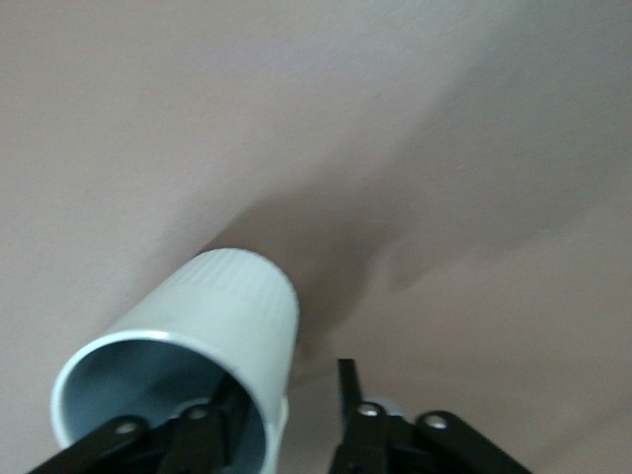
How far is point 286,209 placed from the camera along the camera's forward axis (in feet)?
0.684

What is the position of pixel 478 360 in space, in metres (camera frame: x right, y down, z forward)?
(0.095, 0.073, 0.226)

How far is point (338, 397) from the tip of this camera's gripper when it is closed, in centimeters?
8.5

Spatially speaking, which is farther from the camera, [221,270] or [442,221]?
[442,221]

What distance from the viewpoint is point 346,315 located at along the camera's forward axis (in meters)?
0.220

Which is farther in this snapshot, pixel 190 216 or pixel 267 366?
pixel 190 216

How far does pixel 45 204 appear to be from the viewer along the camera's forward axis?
0.212 metres

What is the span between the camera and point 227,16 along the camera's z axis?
18.2 centimetres

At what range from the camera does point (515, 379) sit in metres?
0.227

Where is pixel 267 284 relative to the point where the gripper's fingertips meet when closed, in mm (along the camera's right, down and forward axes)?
(-15, -37, 25)

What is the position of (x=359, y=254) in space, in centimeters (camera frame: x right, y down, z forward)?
(2.3, 0.9, 21.2)

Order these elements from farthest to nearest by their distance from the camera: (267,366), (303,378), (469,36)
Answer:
(303,378) → (469,36) → (267,366)

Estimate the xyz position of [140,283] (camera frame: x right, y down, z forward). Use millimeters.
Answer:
(-103, 26, 221)

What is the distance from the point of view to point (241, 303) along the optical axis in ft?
0.518

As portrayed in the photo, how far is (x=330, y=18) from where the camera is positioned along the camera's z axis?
7.05 inches

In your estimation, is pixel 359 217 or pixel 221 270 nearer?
pixel 221 270

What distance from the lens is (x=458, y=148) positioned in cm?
19.2

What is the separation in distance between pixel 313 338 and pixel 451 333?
0.265ft

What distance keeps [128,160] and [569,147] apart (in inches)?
8.87

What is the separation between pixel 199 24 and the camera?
18.4cm

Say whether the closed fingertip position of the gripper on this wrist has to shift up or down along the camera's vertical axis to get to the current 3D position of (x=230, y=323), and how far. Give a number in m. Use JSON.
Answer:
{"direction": "up", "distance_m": 0.028}

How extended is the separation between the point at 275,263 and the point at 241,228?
27 millimetres

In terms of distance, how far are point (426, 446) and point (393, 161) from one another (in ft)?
0.443

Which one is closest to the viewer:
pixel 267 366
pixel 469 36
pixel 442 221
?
pixel 267 366

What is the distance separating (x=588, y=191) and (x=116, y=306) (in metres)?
0.268

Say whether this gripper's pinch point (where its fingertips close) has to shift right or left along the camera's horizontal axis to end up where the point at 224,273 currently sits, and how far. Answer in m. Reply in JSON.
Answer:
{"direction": "left", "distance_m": 0.032}

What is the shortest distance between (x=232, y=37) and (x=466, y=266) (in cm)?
16.9
